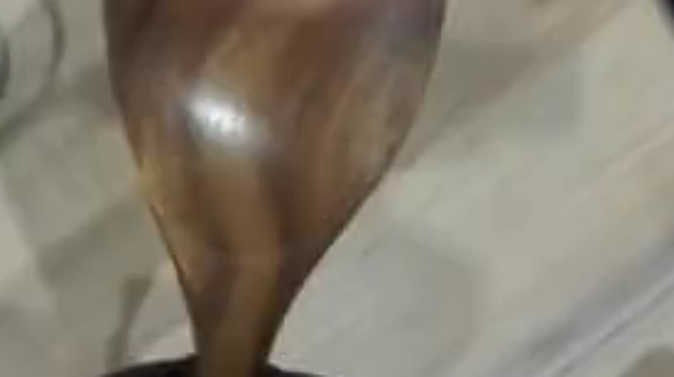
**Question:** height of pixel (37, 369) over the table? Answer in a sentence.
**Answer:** Measured up from the table, pixel (37, 369) is at 0.0 cm.

